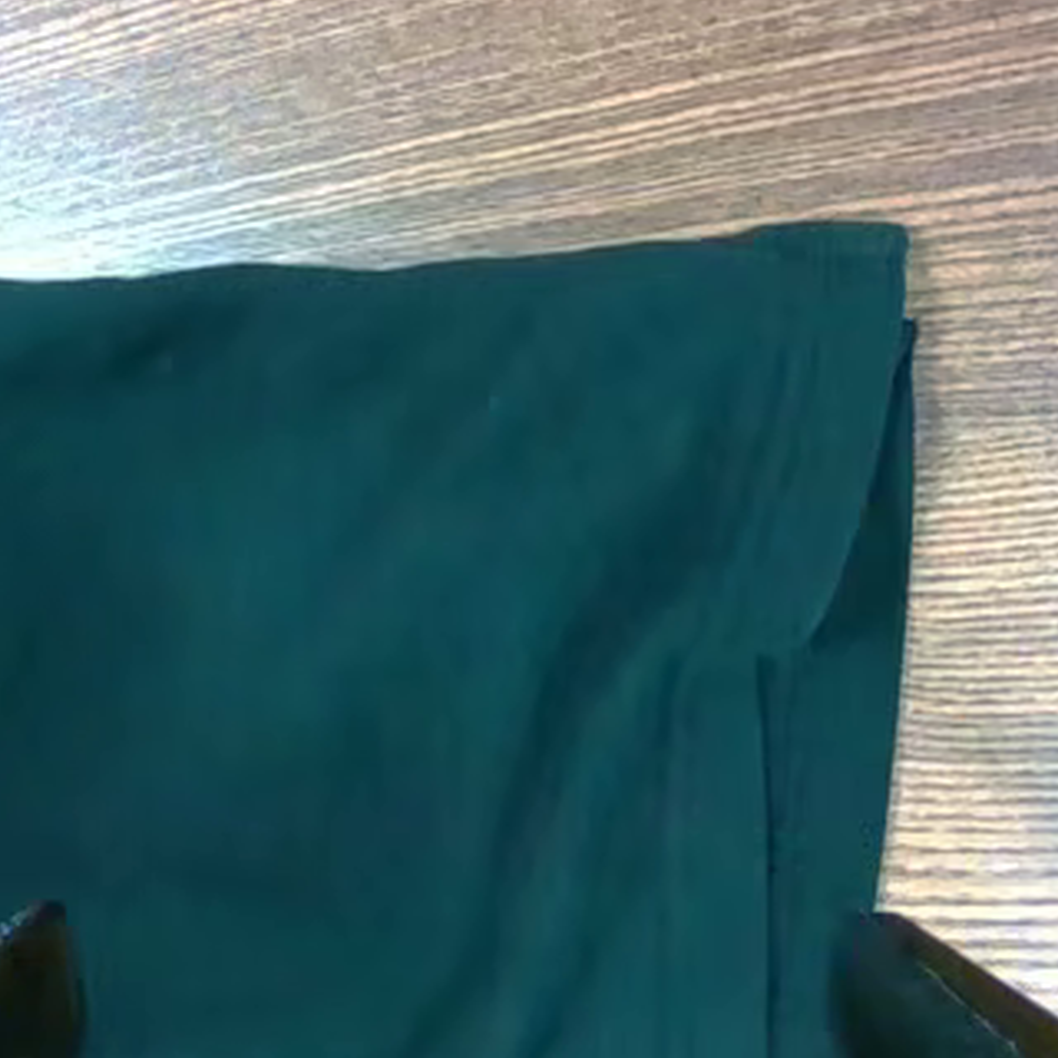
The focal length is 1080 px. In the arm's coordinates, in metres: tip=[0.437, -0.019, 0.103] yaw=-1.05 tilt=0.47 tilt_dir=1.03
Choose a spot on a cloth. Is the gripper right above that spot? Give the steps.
Cloth: at (285, 613)
Going straight down, the gripper lands at: (624, 734)
Offset right in the picture ≈ -0.070 m
Offset up in the picture ≈ 0.021 m
Picture right, in the arm's axes = (cos(yaw), sin(yaw)) = (cos(-1.05), sin(-1.05)) = (0.498, -0.867)
Picture up, in the arm's axes = (-sin(yaw), cos(yaw)) = (0.867, 0.498)
Move = offset right × picture right + offset up × picture up = -0.070 × (0.498, -0.867) + 0.021 × (0.867, 0.498) = (-0.017, 0.071) m
Goal = tip + move = (0.437, -0.019) + (-0.017, 0.071) = (0.420, 0.052) m
Distance to move = √((-0.017)² + 0.071²) = 0.073 m
Lined up (within 0.02 m)? 0.073 ≥ 0.02, so no
